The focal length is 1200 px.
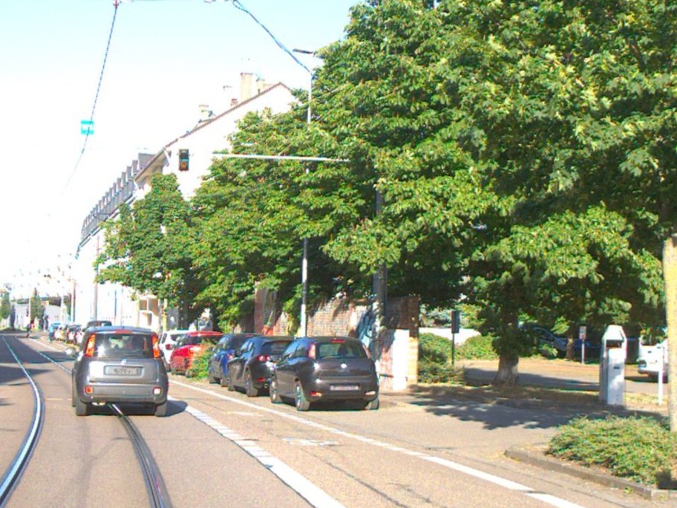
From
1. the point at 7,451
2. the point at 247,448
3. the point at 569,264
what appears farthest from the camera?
the point at 569,264

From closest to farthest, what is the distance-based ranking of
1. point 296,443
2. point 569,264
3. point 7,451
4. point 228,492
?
point 228,492
point 7,451
point 296,443
point 569,264

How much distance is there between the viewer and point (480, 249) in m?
26.4

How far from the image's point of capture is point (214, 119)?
240 feet

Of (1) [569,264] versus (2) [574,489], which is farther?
(1) [569,264]

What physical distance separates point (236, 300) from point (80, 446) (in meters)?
36.6

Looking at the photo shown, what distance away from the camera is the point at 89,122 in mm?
26761

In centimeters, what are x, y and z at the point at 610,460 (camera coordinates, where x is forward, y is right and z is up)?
(1371, 302, -220)

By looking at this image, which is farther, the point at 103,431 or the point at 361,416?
the point at 361,416

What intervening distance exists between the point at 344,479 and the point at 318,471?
27.0 inches

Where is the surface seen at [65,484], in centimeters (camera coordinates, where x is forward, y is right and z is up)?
(1140, -265, -214)

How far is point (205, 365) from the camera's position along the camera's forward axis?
1494 inches

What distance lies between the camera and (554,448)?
15380 mm

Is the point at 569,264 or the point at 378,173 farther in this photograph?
the point at 378,173

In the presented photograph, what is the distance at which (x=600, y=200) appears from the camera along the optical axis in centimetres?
1418

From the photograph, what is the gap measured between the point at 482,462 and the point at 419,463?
3.92ft

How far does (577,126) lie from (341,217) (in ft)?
70.4

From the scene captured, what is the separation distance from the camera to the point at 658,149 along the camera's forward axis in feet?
40.5

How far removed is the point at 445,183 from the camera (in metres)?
25.8

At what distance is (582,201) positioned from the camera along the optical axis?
47.0 ft

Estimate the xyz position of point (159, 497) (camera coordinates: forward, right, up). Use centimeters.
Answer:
(1106, -167, -218)

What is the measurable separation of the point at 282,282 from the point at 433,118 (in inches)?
624

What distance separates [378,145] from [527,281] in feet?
17.8
